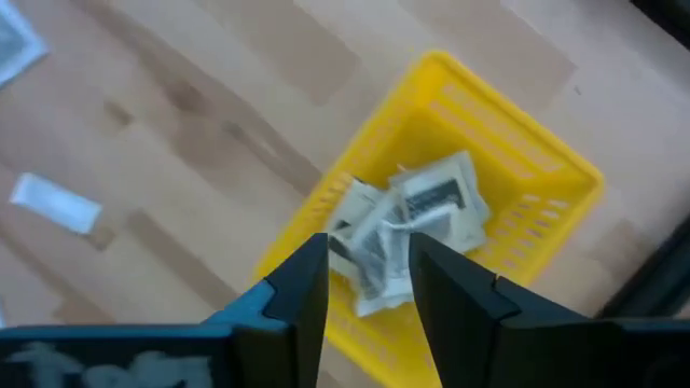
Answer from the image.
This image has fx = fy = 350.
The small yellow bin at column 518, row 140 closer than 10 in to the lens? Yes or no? Yes.
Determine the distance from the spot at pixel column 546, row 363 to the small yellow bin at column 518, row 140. 6.4 in.
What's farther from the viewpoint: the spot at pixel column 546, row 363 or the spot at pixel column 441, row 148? The spot at pixel column 441, row 148.
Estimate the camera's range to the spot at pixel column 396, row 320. 9.1 in.
